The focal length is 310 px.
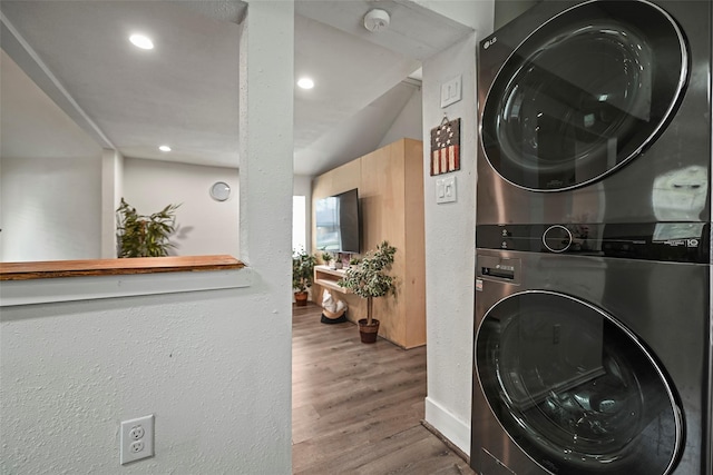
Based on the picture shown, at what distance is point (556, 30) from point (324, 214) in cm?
368

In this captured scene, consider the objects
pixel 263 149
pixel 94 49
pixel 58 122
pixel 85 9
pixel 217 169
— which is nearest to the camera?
pixel 263 149

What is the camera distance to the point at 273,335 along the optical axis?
3.68 ft

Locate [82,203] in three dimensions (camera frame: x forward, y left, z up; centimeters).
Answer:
(406, 361, 46)

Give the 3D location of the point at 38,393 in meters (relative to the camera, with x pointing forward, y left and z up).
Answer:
(0.85, 0.88, -0.43)

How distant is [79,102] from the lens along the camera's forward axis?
8.22ft

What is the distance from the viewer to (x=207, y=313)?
3.38 feet

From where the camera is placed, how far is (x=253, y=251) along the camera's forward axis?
3.54ft

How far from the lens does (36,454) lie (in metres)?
0.85

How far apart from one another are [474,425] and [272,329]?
0.96m

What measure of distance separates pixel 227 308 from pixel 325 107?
214 cm

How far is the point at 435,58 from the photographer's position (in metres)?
1.67

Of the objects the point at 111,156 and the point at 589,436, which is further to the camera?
the point at 111,156

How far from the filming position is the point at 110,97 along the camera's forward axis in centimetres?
242

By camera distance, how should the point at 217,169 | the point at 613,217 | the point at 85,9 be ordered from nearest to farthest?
the point at 613,217, the point at 85,9, the point at 217,169

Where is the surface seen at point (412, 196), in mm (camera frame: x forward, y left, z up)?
(3078, -563, 413)

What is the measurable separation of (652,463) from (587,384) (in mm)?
207

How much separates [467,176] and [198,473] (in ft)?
5.21

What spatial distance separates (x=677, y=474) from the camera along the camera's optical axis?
76 centimetres

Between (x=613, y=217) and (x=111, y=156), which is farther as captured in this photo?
(x=111, y=156)

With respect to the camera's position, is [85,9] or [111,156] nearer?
[85,9]

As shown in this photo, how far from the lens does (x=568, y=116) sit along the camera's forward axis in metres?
0.98

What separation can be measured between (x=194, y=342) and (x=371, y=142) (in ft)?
12.3
